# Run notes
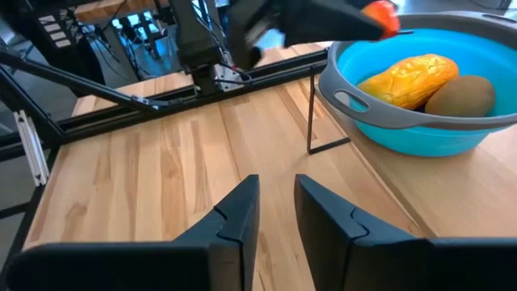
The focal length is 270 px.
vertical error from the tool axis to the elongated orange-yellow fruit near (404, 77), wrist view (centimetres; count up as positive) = 2.3
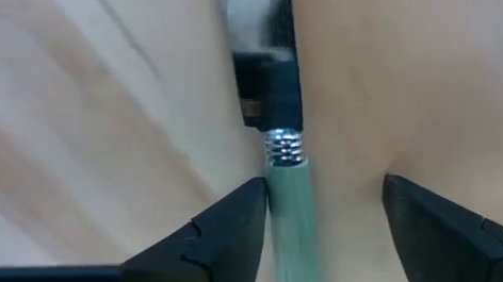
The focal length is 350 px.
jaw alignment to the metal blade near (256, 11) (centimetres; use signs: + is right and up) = -2.0, 5.5
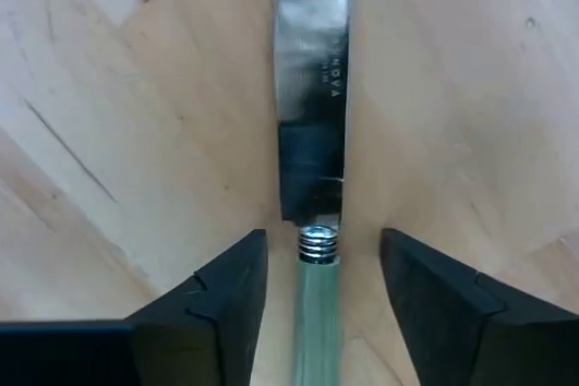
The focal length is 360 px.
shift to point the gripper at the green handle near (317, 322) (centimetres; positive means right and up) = -0.5, -1.9
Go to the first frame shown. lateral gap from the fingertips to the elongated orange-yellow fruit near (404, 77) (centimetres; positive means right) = 14.9
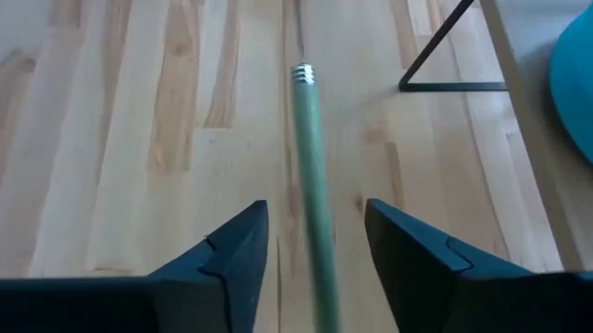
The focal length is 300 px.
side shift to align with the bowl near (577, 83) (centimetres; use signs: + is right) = 13.7
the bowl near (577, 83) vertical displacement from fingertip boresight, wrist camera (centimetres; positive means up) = 4.0
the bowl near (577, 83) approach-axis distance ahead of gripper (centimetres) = 6.6
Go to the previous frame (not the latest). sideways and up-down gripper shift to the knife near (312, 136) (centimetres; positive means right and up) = -0.7, 3.6
